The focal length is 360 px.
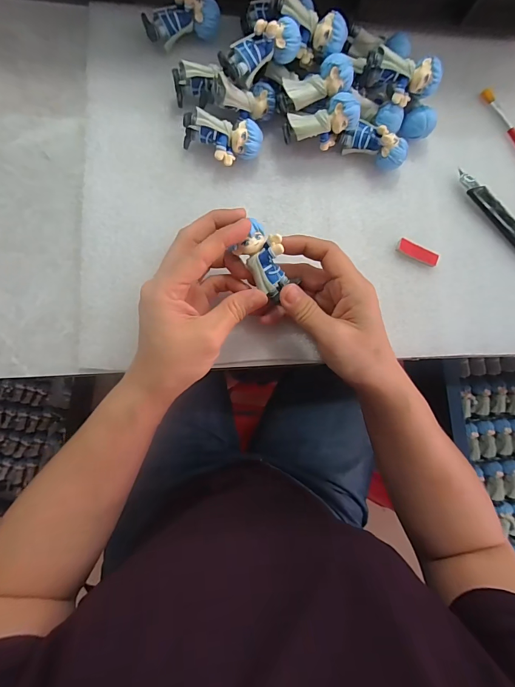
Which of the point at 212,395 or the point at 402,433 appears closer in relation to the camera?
the point at 402,433

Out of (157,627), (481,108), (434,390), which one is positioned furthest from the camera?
(434,390)

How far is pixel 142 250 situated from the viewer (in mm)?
284

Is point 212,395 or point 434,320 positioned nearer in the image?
point 434,320

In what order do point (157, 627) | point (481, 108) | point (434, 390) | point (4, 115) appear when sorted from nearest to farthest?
point (157, 627), point (4, 115), point (481, 108), point (434, 390)

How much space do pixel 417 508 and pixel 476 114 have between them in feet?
1.194

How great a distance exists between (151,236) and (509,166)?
1.106ft

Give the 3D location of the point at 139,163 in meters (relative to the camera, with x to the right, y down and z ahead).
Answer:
(-0.098, -0.150, 0.290)

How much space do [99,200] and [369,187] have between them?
0.231m

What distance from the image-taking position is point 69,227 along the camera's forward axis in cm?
28.4

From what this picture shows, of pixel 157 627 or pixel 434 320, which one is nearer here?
pixel 157 627

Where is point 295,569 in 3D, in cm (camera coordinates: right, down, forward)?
(2.5, 14.7, 24.2)

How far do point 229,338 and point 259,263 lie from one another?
0.221 feet

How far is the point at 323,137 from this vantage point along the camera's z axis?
0.289 meters

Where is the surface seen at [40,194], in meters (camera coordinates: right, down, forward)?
(-0.175, -0.121, 0.284)

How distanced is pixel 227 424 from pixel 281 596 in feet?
0.990

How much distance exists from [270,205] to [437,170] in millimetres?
163

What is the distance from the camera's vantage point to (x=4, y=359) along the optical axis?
0.902ft

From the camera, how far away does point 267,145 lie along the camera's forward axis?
11.91 inches

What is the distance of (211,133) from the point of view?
27.6cm

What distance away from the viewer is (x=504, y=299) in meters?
0.319

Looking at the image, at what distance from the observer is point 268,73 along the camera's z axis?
0.924ft

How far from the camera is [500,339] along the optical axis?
1.030 feet
